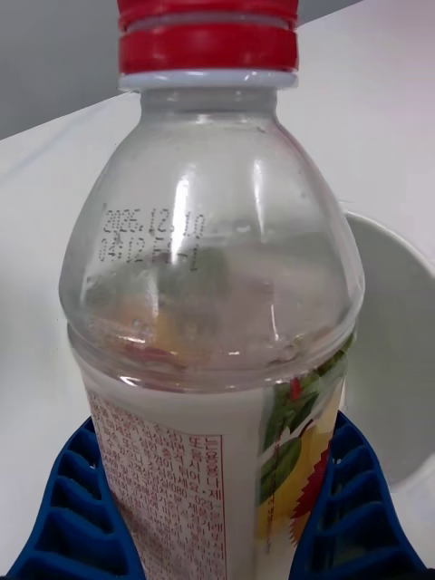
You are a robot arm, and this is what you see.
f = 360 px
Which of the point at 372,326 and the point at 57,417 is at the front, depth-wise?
point at 372,326
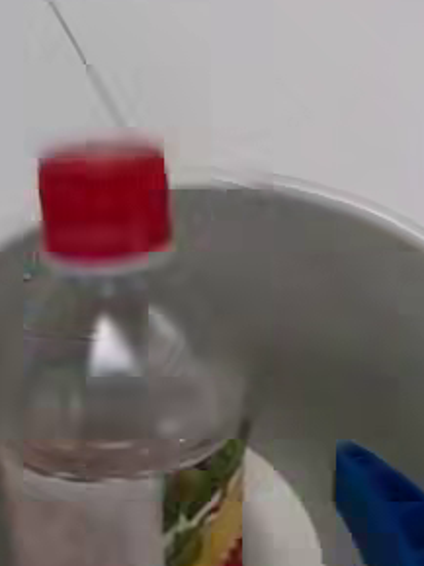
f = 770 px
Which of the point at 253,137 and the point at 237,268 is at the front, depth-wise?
point at 237,268
